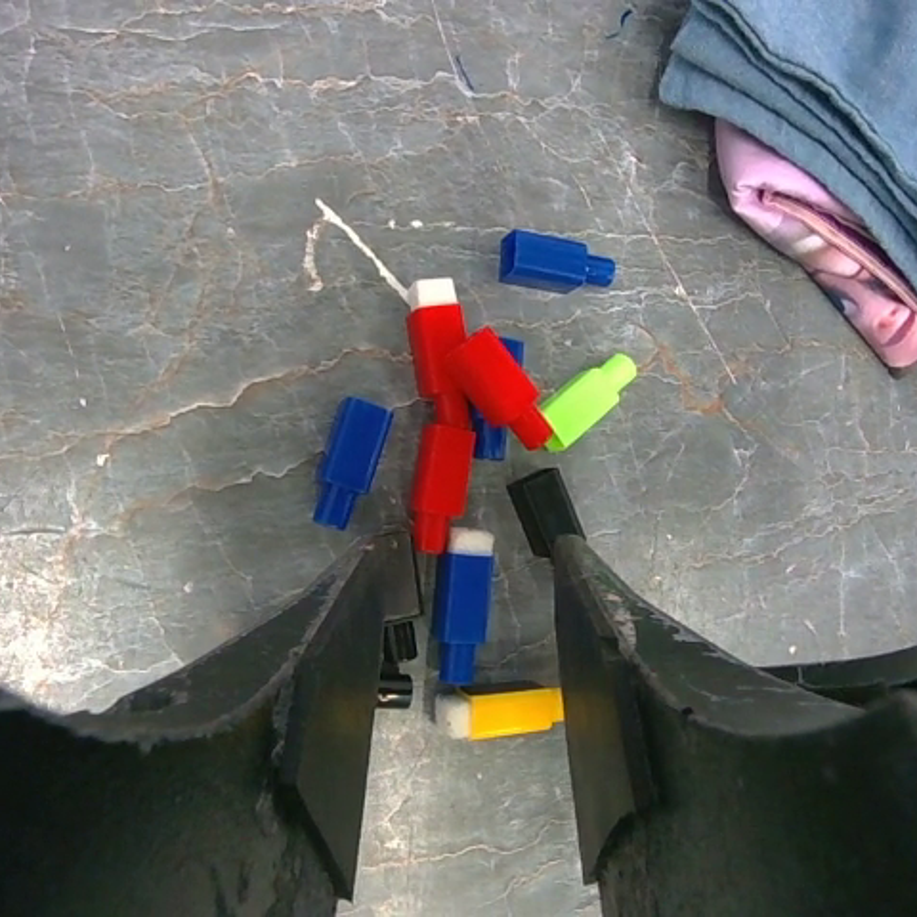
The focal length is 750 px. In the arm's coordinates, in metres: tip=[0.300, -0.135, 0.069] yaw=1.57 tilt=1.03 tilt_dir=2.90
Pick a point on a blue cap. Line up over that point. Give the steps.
Blue cap: pixel (360, 428)
Where the gripper would land: (405, 550)
Gap right in the image ≈ -0.013 m
Gap up in the image ≈ 0.031 m
Image right, in the arm's axes = (cos(yaw), sin(yaw)) = (cos(1.57), sin(1.57)) = (0.001, 1.000)
Image up, in the arm's axes = (-sin(yaw), cos(yaw)) = (-1.000, 0.001)
Move = gap right × image right + gap up × image up = -0.013 × (0.001, 1.000) + 0.031 × (-1.000, 0.001) = (-0.031, -0.013) m
New position = tip + move = (0.300, -0.135) + (-0.031, -0.013) = (0.269, -0.148) m
Distance to move = √((-0.031)² + (-0.013)²) = 0.034 m
Lined up to begin with (within 0.02 m)? 0.034 ≥ 0.02, so no
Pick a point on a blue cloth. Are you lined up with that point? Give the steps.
Blue cloth: pixel (902, 104)
Where the gripper would land: (405, 550)
Gap right in the image ≈ 0.151 m
Gap up in the image ≈ 0.136 m
Image right, in the arm's axes = (cos(yaw), sin(yaw)) = (cos(1.57), sin(1.57)) = (0.001, 1.000)
Image up, in the arm's axes = (-sin(yaw), cos(yaw)) = (-1.000, 0.001)
Move = gap right × image right + gap up × image up = 0.151 × (0.001, 1.000) + 0.136 × (-1.000, 0.001) = (-0.136, 0.151) m
New position = tip + move = (0.300, -0.135) + (-0.136, 0.151) = (0.164, 0.016) m
Distance to move = √((-0.136)² + 0.151²) = 0.203 m
Lined up (within 0.02 m)? 0.203 ≥ 0.02, so no
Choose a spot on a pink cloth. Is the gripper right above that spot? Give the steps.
Pink cloth: pixel (776, 195)
Where the gripper would land: (405, 550)
Gap right in the image ≈ 0.121 m
Gap up in the image ≈ 0.112 m
Image right, in the arm's axes = (cos(yaw), sin(yaw)) = (cos(1.57), sin(1.57)) = (0.001, 1.000)
Image up, in the arm's axes = (-sin(yaw), cos(yaw)) = (-1.000, 0.001)
Move = gap right × image right + gap up × image up = 0.121 × (0.001, 1.000) + 0.112 × (-1.000, 0.001) = (-0.112, 0.121) m
New position = tip + move = (0.300, -0.135) + (-0.112, 0.121) = (0.188, -0.014) m
Distance to move = √((-0.112)² + 0.121²) = 0.165 m
Lined up (within 0.02 m)? 0.165 ≥ 0.02, so no
